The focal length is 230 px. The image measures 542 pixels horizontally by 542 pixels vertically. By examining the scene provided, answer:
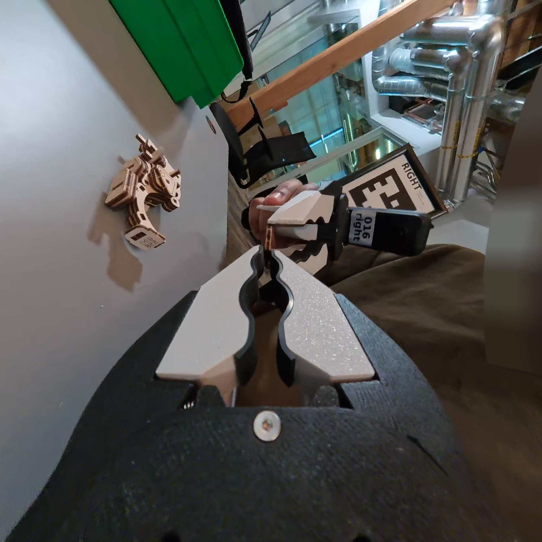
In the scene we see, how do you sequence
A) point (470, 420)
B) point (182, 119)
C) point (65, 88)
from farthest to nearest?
point (182, 119) → point (470, 420) → point (65, 88)

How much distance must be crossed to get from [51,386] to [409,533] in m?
0.109

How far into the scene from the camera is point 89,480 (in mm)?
43

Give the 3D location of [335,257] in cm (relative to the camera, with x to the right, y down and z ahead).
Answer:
(7.0, -1.5, 24.8)

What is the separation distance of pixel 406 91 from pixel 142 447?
4.109 m

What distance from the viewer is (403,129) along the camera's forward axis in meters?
3.183

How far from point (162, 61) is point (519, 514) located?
1.693 ft

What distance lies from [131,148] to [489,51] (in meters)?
2.767

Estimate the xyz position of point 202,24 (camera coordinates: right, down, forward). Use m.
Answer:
(-0.075, -0.267, 0.247)

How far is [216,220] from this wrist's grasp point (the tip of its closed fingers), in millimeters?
157

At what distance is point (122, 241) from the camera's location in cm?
13.4

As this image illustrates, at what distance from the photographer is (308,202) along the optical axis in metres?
0.172

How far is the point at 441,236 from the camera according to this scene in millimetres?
2691

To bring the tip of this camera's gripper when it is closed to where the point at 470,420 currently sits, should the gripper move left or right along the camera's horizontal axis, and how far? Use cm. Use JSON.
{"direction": "right", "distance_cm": 16.8}

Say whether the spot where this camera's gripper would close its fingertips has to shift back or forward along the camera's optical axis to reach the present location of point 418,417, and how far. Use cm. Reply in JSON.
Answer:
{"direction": "back", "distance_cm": 9.7}

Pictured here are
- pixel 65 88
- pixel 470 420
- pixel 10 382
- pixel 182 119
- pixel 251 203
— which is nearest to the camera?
pixel 10 382

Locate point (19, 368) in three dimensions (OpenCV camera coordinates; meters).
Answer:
(-0.083, 0.032, 0.075)

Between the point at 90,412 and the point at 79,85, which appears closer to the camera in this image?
the point at 90,412

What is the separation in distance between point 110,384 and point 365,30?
10.244ft

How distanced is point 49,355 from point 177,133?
0.274 m

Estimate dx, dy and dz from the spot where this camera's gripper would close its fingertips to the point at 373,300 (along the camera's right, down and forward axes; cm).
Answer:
(14.4, 5.6, 16.5)

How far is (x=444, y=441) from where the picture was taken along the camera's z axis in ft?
0.168

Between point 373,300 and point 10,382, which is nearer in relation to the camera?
point 10,382

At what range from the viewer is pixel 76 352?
91 millimetres

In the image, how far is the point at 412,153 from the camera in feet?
2.298

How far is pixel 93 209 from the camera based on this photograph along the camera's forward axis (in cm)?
12.4

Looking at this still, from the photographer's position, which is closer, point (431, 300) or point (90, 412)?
point (90, 412)
